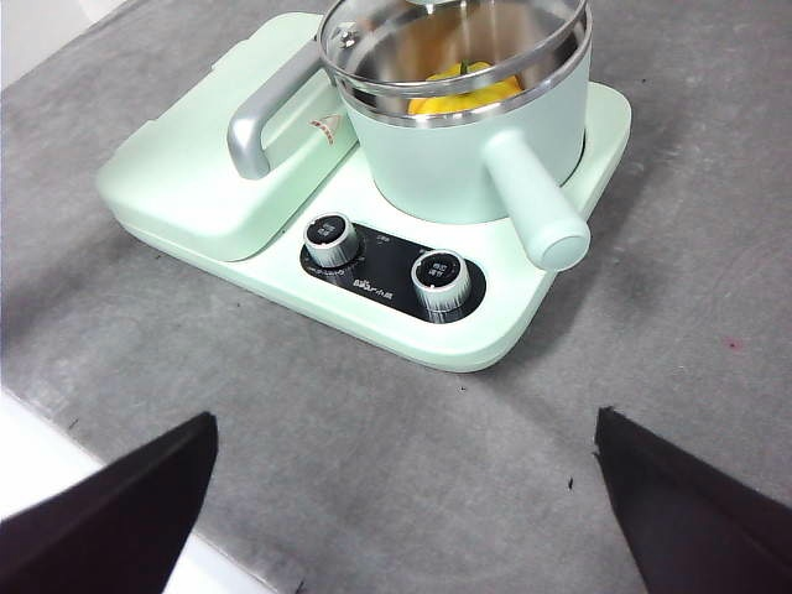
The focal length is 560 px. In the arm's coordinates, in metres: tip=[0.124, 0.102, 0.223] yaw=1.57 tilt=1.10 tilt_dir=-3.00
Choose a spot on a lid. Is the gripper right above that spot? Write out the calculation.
Lid: pixel (384, 46)
Spot straight below the gripper: below the image
Offset right in the image ~ -0.031 m
Offset up in the image ~ 0.307 m
Image right, in the arm's axes = (cos(yaw), sin(yaw)) = (cos(1.57), sin(1.57)) = (0.001, 1.000)
Image up, in the arm's axes = (-sin(yaw), cos(yaw)) = (-1.000, 0.001)
Move = offset right * image right + offset up * image up = -0.031 * (0.001, 1.000) + 0.307 * (-1.000, 0.001) = (-0.307, -0.031) m
New position = tip + move = (0.124, 0.102) + (-0.307, -0.031) = (-0.183, 0.071) m
Length of the move = sqrt((-0.307)**2 + (-0.031)**2) = 0.309 m
Lined up (within 0.02 m)? 0.309 >= 0.02, so no
